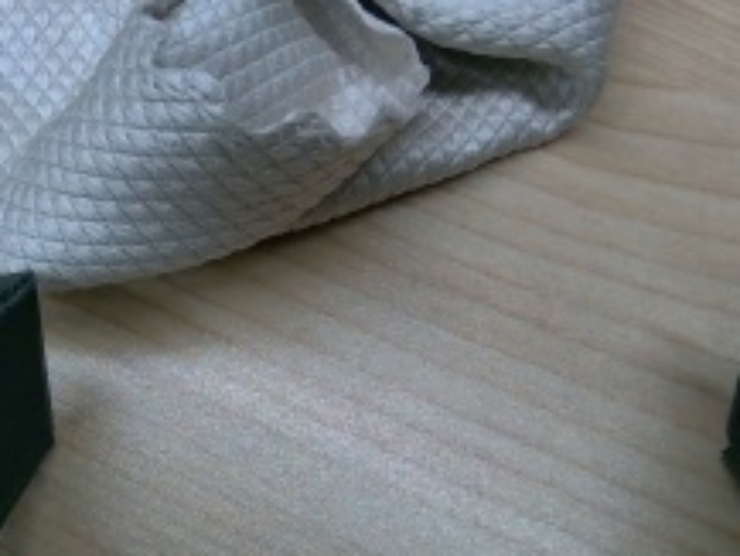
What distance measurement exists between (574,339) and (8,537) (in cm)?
7.8

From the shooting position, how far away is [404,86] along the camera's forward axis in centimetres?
10.4

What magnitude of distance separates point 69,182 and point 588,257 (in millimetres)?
72

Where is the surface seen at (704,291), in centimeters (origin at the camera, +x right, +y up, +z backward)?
(4.8, -0.2, -10.9)

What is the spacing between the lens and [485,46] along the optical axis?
110mm

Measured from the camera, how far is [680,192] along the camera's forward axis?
11.6 centimetres

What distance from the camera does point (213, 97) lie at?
0.075m

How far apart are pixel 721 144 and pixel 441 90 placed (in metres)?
0.045

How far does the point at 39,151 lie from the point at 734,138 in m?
0.105

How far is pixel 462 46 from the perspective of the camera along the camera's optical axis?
110mm

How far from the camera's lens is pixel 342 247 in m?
0.109

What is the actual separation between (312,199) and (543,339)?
0.038 metres

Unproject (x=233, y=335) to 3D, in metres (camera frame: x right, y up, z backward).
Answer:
(-0.019, -0.008, -0.102)

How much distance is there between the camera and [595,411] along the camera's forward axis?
3.96 inches

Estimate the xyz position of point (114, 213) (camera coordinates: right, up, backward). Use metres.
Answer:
(-0.030, 0.008, -0.085)

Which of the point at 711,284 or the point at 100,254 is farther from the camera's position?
the point at 711,284

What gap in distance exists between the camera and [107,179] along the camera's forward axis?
83 mm

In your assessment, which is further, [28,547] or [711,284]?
[711,284]

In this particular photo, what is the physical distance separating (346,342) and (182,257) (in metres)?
0.026

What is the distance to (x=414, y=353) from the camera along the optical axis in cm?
10.3
